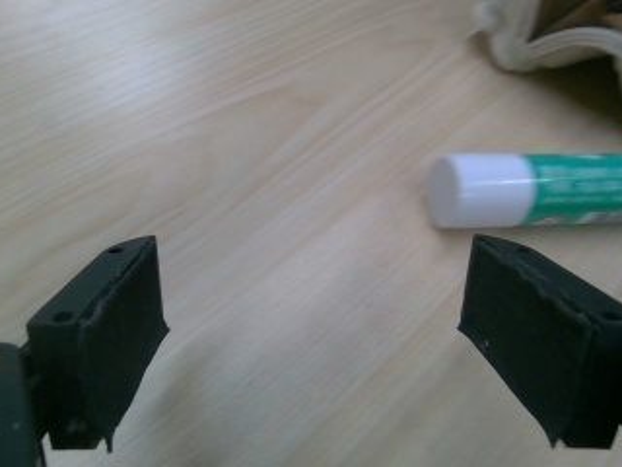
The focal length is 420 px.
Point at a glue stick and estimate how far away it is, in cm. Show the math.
Pixel: (490, 189)
Opposite edges: (555, 154), (555, 222)
Size in the image = 222 - 154 = 68 px
Real size ≈ 2.3 cm
Depth = focal length * real size / size in the image = 420 * 2.3 / 68 = 14.2 cm
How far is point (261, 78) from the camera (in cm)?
19.7
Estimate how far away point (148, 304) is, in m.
0.093
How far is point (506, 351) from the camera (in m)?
0.082
